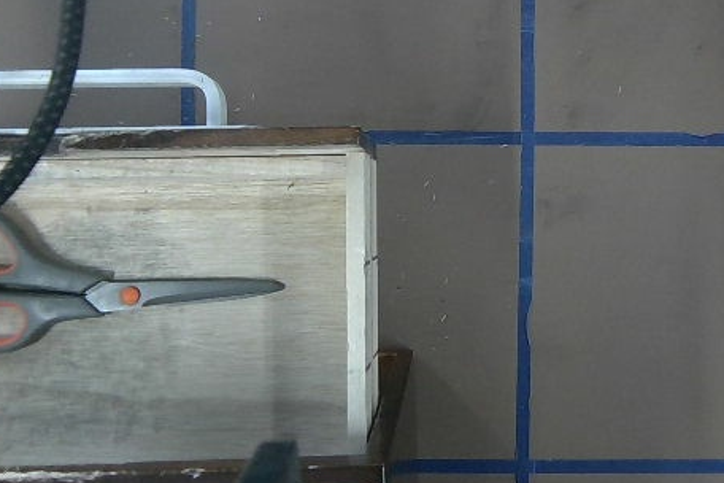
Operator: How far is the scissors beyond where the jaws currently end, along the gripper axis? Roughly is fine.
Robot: 24 cm
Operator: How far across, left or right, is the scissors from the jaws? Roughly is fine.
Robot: left: 27 cm
